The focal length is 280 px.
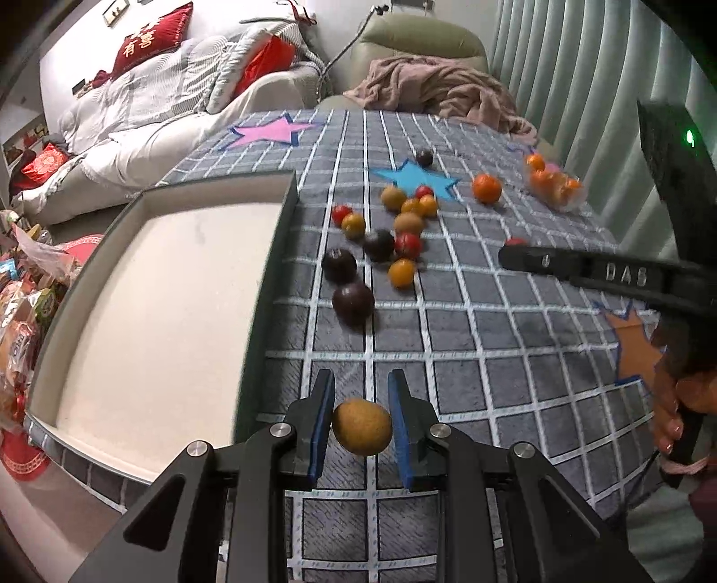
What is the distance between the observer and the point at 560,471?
4.94 inches

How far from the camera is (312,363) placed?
0.170m

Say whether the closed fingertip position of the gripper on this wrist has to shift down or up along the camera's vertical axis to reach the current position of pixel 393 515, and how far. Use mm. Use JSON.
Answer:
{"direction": "down", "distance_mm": 76}

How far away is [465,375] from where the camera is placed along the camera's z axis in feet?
0.558

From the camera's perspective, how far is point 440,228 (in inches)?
10.38

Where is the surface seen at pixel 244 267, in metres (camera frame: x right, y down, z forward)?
(-0.097, -0.033, 0.213)

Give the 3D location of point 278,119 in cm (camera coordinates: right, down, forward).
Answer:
(-18.4, -41.3, 49.1)

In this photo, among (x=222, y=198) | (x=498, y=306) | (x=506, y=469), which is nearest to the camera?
(x=506, y=469)

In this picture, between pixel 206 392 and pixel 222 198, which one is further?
pixel 222 198

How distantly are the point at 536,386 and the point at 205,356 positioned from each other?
232 mm

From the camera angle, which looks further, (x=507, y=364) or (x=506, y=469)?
(x=507, y=364)

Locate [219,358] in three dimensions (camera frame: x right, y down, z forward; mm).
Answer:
(-93, 34, 163)

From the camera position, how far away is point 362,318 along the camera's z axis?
7.23 inches

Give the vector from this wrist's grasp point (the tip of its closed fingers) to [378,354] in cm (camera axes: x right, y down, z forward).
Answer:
(1.1, -0.4, 4.6)

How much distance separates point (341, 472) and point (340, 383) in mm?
55

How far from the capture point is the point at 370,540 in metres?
0.106

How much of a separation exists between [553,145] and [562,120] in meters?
0.132

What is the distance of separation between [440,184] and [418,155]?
6.2 cm

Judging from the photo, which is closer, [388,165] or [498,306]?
[498,306]

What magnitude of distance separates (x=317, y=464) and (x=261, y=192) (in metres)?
0.281

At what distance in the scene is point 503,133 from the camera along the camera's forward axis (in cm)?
78.1

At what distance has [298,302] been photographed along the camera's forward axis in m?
0.197

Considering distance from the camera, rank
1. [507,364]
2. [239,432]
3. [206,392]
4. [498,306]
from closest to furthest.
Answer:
[239,432] → [206,392] → [507,364] → [498,306]

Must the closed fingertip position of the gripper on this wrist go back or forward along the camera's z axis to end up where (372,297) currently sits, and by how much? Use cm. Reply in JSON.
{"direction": "forward", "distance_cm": 5.7}

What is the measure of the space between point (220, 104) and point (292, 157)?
37.08 inches

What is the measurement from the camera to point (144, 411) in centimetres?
13.2

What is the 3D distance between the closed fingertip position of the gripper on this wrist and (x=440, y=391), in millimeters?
62
